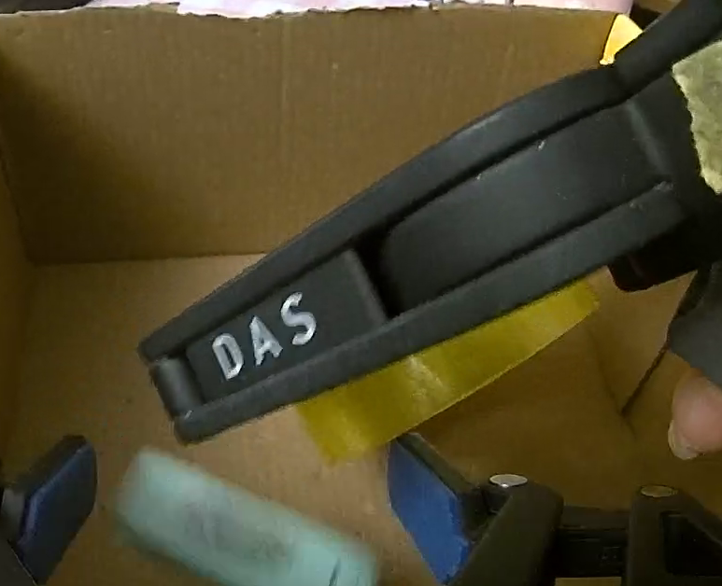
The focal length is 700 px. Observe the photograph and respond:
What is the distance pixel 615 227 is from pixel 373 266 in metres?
0.030

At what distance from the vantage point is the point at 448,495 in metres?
0.112

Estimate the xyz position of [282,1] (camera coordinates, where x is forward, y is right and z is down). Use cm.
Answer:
(47.8, -5.2, -21.4)

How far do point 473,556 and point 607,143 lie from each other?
0.052 meters

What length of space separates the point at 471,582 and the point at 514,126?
0.051 metres

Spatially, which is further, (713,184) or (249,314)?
(249,314)

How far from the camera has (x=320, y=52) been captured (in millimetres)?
228

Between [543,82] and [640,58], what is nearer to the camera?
[640,58]

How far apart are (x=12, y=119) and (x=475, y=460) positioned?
0.662 feet

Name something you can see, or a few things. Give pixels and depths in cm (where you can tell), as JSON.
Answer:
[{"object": "tape roll", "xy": [439, 383]}, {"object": "open cardboard box", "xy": [205, 140], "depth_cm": 24.3}]

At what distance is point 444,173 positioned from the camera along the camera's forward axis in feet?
0.238

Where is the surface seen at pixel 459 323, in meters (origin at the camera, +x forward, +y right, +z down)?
(0.076, 0.011, 0.003)

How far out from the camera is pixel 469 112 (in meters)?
0.257

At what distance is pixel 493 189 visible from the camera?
0.232 ft

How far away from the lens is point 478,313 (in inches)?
2.91

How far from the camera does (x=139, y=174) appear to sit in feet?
0.811

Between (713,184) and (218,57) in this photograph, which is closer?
(713,184)

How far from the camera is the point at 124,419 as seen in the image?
0.761 ft
